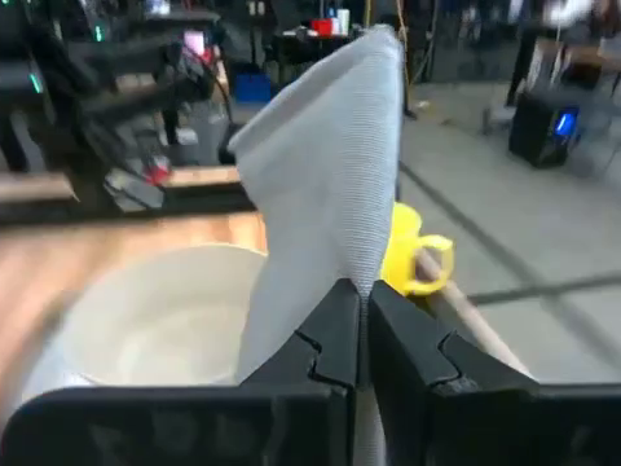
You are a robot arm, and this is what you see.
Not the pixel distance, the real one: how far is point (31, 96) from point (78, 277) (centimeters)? 19.9
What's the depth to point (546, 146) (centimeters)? 287.9
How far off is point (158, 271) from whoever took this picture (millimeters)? 364
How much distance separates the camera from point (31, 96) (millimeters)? 451
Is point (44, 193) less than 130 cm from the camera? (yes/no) yes
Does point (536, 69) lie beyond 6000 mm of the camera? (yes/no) no
